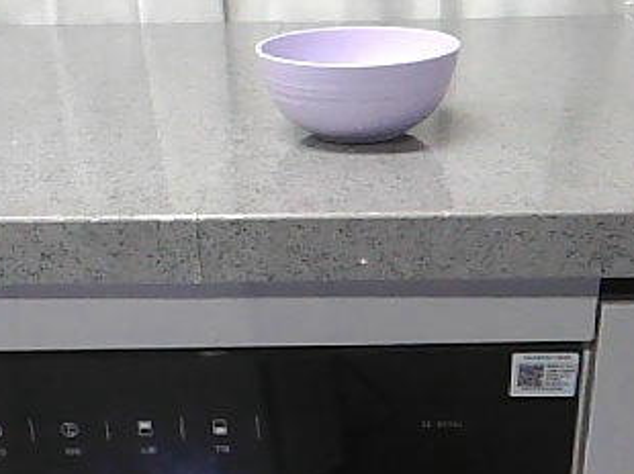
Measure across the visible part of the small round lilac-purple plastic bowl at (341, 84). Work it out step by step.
Physical span ≈ 11.7 cm
Opposite edges: (266, 84), (448, 84)
Apparent span = 448 − 266 = 182 px
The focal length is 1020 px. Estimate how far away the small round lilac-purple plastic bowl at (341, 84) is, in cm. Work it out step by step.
Depth = focal length × physical span / apparent span = 1020 × 11.7 / 182 = 65.6 cm
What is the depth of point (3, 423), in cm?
64.4
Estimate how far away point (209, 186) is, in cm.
60.6
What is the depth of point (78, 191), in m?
0.60
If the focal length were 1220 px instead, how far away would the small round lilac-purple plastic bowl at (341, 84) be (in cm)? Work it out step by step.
Depth = focal length × physical span / apparent span = 1220 × 11.7 / 182 = 78.4 cm
